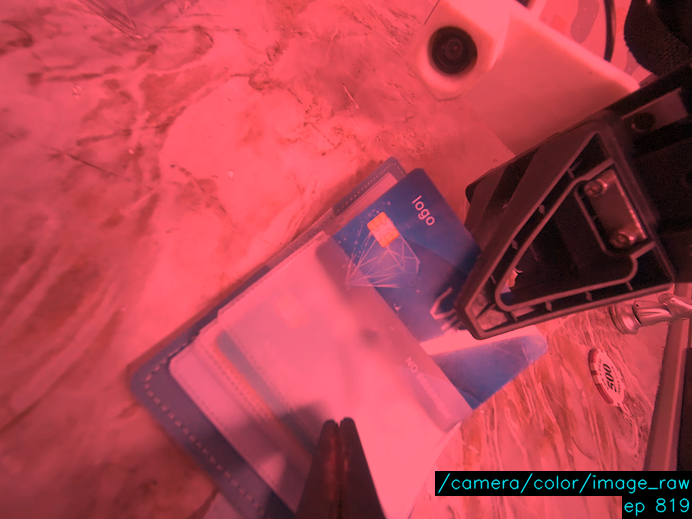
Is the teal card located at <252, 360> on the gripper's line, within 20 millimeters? No.
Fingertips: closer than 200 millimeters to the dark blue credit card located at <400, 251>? Yes.
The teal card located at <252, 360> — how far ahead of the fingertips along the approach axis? 13 millimeters.
